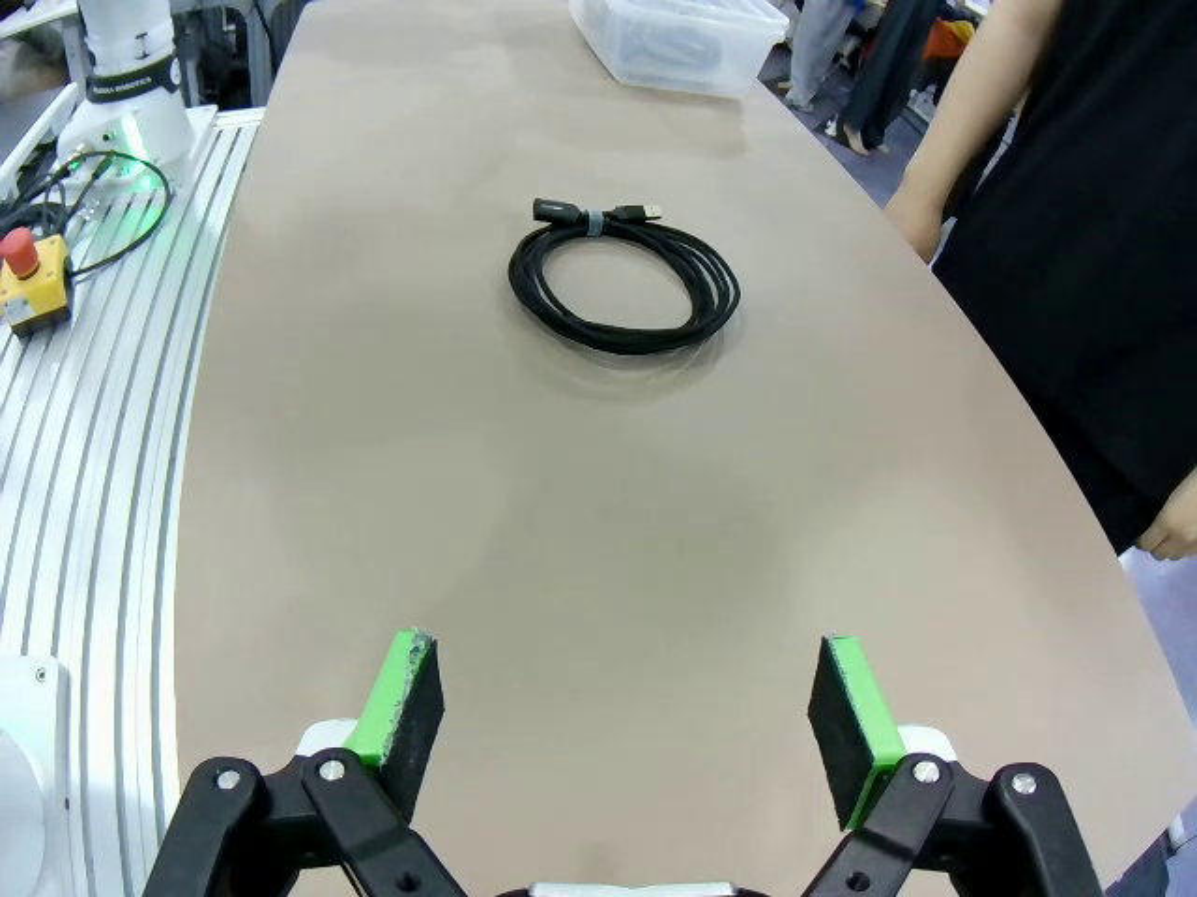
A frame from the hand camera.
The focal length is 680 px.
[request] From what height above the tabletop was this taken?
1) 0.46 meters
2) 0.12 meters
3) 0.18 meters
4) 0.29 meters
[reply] 4)
